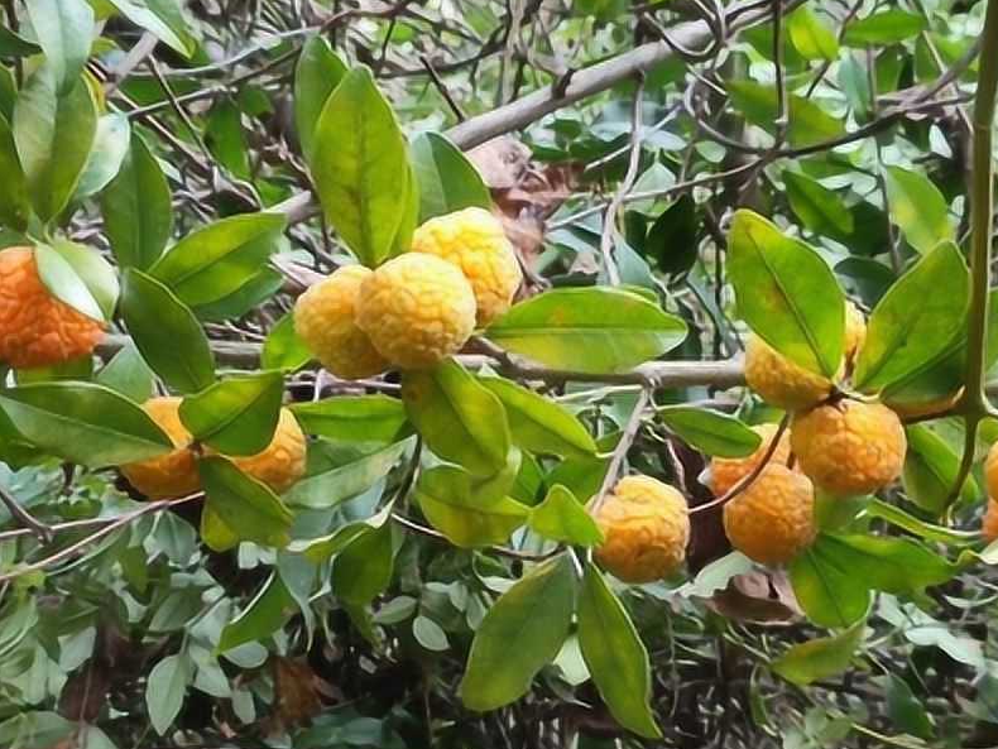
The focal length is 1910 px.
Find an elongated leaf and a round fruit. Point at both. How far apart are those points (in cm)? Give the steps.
Elongated leaf: at (521, 635), depth: about 58.3 cm
Round fruit: at (24, 315), depth: about 51.2 cm
Gap in the image plane: about 16.0 cm
Depth gap = 58.3 - 51.2 = 7.1 cm
Straight-line distance = sqrt(gap in the image plane^2 + depth gap^2) = sqrt(16.0^2 + 7.1^2) = 17.5 cm
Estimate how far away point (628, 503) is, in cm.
57.3
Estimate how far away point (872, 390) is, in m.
0.53
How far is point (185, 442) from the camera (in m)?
0.54
